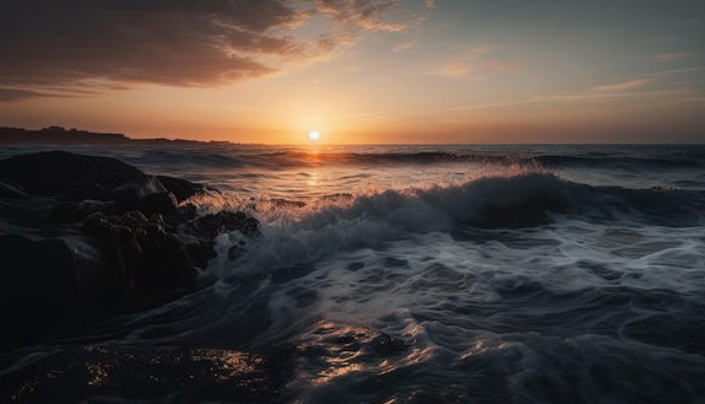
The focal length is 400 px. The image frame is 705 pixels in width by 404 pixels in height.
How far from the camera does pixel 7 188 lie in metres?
6.39

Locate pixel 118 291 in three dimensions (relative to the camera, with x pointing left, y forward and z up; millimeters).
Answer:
(2701, 4600, -1033)

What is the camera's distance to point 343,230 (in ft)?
25.6

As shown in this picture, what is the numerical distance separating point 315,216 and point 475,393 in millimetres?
5611

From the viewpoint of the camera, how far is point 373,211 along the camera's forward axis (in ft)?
29.6

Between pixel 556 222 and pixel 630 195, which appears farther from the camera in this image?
pixel 630 195

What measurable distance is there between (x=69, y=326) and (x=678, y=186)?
2175cm

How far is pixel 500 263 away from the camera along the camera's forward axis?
6359 millimetres

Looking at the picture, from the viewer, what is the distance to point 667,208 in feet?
38.2

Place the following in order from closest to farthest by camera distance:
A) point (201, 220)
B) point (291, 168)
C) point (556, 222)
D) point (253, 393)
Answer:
1. point (253, 393)
2. point (201, 220)
3. point (556, 222)
4. point (291, 168)

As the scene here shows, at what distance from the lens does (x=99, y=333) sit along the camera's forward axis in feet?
12.6

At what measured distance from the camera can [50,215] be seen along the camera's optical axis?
5340 millimetres

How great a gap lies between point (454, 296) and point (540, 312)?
3.14 ft

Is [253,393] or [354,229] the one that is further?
[354,229]

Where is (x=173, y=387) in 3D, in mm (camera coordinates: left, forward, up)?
(1277, 2841, -1320)

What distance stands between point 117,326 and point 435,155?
118 ft

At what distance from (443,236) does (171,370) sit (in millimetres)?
6330

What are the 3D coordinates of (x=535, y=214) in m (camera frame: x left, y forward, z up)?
(-4.91, 10.74, -0.33)

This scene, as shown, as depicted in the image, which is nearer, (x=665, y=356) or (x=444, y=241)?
(x=665, y=356)

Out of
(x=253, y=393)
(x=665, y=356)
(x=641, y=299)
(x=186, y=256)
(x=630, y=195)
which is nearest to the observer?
(x=253, y=393)

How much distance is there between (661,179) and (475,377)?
72.5 ft

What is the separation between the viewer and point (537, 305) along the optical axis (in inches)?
178

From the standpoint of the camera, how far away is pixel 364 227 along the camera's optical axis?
8.08 meters
